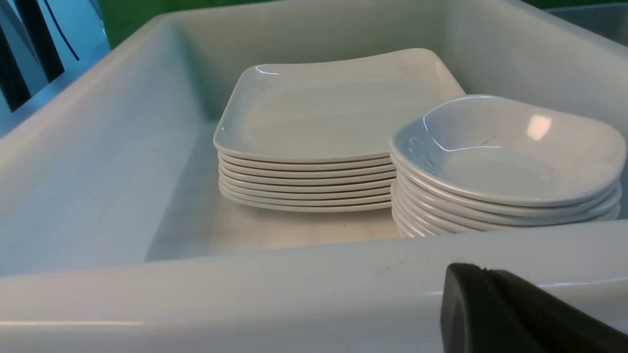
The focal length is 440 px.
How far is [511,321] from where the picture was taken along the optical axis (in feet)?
0.283

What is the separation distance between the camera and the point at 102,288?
15.4 centimetres

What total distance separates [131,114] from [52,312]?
1.012 ft

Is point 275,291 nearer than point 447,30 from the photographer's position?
Yes

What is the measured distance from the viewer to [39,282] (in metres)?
0.157

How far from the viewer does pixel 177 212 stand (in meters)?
0.452

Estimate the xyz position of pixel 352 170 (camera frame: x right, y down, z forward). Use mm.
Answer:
(30, -10, 364)

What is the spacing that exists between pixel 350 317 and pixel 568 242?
80 millimetres

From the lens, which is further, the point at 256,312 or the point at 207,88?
the point at 207,88

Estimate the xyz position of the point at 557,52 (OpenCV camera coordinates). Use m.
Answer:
(0.186, -0.100, 0.343)

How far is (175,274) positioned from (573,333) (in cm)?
12.0

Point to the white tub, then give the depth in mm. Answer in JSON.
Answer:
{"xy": [245, 294], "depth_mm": 143}

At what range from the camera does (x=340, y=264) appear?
0.150 m

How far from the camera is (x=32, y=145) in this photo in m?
0.279

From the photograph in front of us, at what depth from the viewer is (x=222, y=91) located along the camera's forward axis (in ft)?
2.030

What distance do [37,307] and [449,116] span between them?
0.914 feet

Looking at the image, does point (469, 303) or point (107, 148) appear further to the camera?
point (107, 148)

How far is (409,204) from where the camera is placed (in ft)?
0.874
